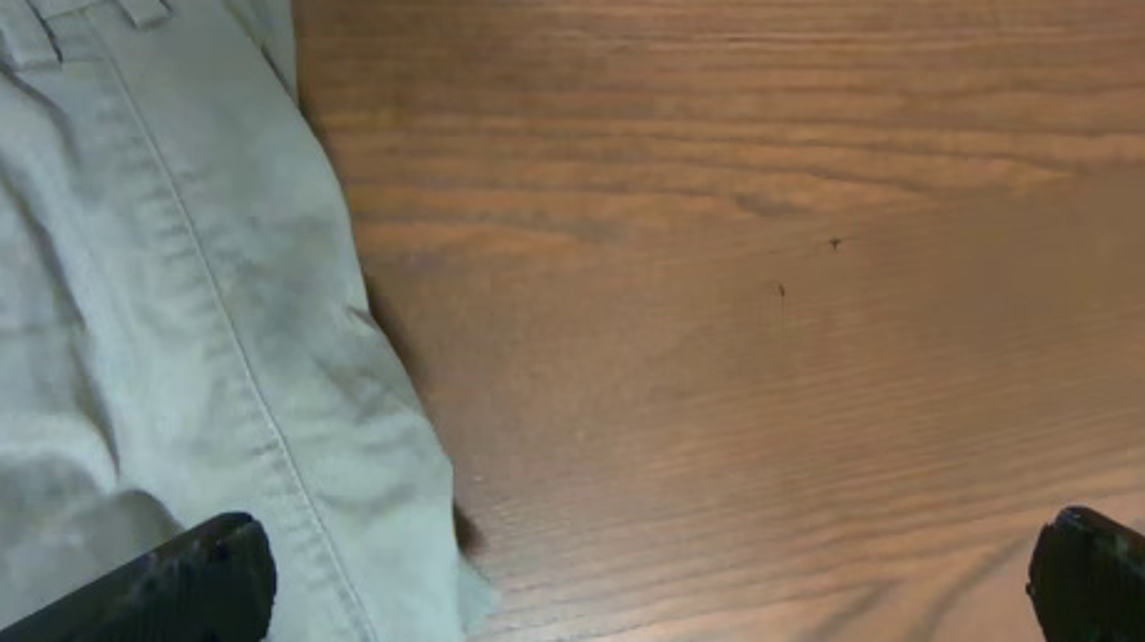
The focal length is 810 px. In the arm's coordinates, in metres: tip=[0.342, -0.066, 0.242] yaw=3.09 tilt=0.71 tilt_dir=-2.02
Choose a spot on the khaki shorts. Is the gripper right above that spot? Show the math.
Khaki shorts: at (128, 367)
Spot straight below the gripper: (455, 457)
Gap right in the image ≈ -0.104 m
Gap up in the image ≈ 0.029 m
Image right, in the arm's axes = (cos(yaw), sin(yaw)) = (cos(3.09), sin(3.09)) = (-0.999, 0.052)
Image up, in the arm's axes = (-sin(yaw), cos(yaw)) = (-0.052, -0.999)
Move = gap right * image right + gap up * image up = -0.104 * (-0.999, 0.052) + 0.029 * (-0.052, -0.999) = (0.102, -0.034) m
Goal = tip + move = (0.342, -0.066) + (0.102, -0.034) = (0.444, -0.100) m
Distance to move = sqrt(0.102^2 + (-0.034)^2) = 0.108 m
Lined up (within 0.02 m)? 0.108 >= 0.02, so no
